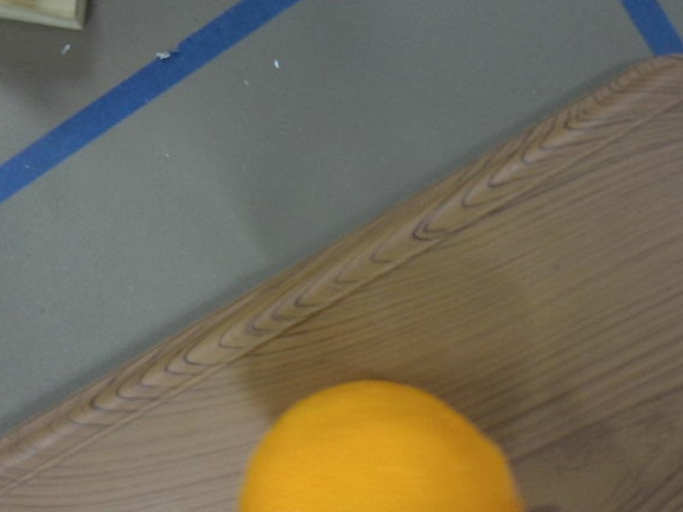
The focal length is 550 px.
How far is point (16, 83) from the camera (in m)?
0.177
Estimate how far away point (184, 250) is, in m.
0.183
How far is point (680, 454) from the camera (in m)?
0.175
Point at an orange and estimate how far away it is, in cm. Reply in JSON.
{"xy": [377, 447], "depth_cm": 13.5}
